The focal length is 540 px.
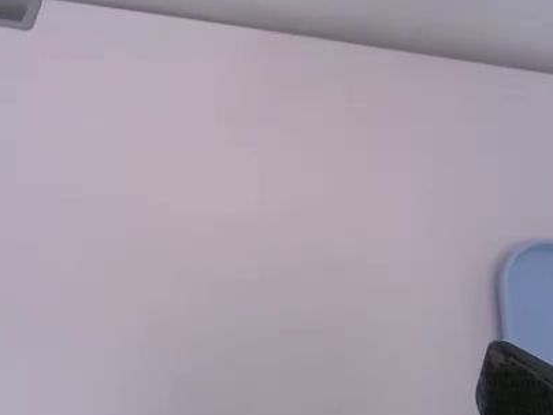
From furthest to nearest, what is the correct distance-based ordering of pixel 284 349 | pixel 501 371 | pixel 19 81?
pixel 19 81 → pixel 284 349 → pixel 501 371

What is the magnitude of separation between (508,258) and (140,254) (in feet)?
0.73

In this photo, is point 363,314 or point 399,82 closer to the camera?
point 363,314

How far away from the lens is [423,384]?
1.041 ft

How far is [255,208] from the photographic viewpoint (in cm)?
34.0

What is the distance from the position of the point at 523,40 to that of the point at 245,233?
265mm

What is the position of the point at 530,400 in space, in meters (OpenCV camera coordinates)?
(0.037, 0.029, 0.086)

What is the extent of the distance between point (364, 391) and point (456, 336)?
6.6cm

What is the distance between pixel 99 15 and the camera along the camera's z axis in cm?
37.8

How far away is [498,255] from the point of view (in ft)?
1.17

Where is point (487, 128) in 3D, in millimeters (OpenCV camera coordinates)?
(148, -57, 393)

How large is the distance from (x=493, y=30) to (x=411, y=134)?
0.11m

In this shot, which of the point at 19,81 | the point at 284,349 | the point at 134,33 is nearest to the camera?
the point at 284,349

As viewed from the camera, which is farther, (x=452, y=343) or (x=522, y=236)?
(x=522, y=236)

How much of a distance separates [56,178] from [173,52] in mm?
124

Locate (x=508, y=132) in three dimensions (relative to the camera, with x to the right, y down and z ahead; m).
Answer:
(0.162, -0.054, 0.395)

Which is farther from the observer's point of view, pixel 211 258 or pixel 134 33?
pixel 134 33

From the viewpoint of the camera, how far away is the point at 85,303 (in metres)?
0.30

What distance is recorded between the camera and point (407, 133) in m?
0.38

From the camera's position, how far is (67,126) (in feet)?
1.11

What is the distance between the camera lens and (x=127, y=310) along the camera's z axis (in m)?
0.30

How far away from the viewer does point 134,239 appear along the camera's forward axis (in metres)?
0.32

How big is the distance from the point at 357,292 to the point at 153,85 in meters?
0.19
